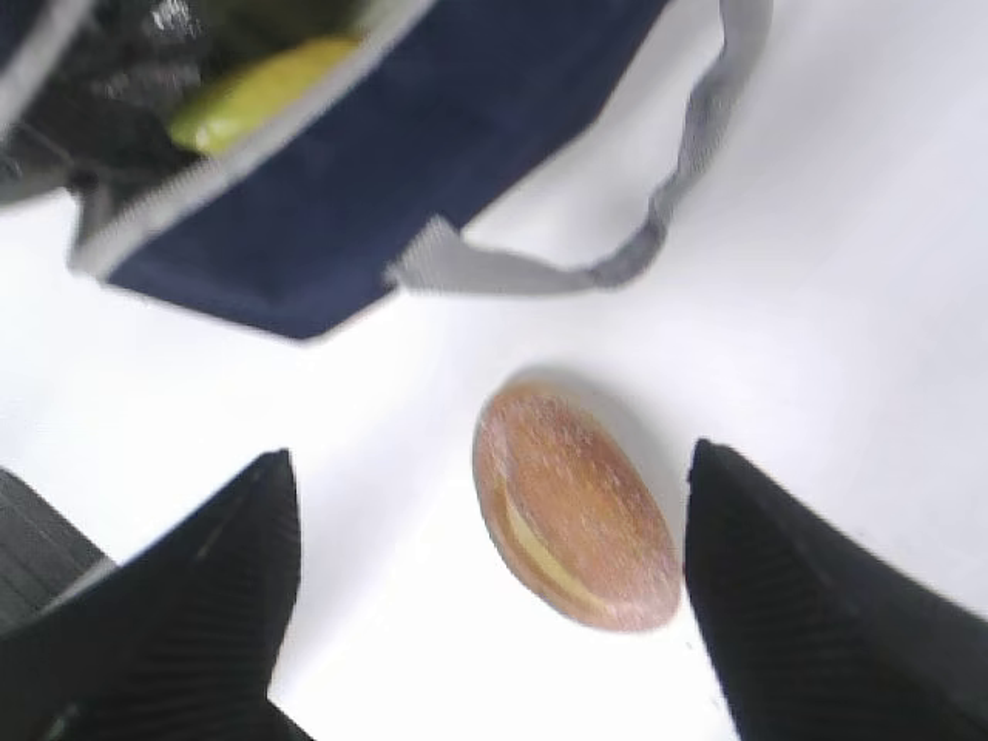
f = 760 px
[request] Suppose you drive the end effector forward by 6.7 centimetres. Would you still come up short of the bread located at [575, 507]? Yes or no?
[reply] Yes.
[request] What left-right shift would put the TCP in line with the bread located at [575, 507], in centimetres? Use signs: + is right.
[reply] +3.5
